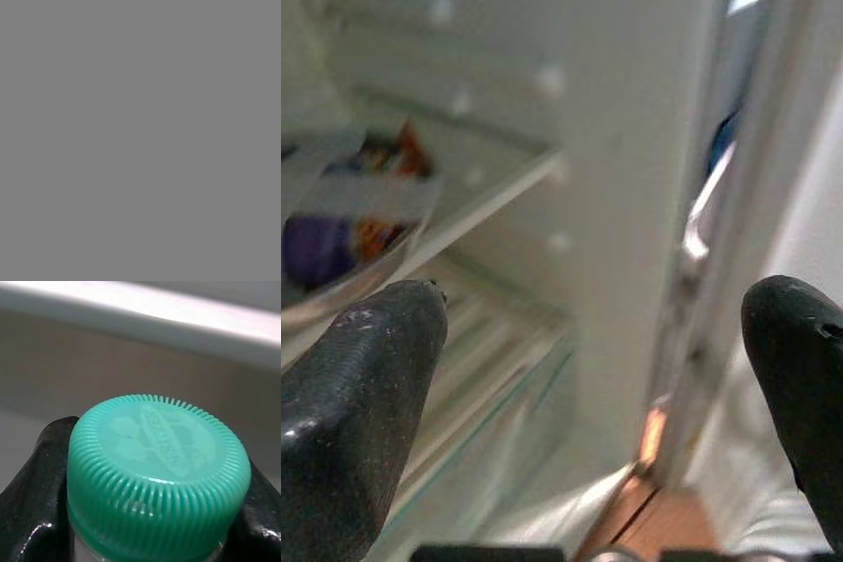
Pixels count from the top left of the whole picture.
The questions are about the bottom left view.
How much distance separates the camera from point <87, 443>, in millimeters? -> 60 mm
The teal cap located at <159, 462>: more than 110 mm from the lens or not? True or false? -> False
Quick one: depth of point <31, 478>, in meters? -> 0.063 m
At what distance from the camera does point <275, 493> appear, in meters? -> 0.070 m
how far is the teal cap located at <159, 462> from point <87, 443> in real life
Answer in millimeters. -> 14 mm
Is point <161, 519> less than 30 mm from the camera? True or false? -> False
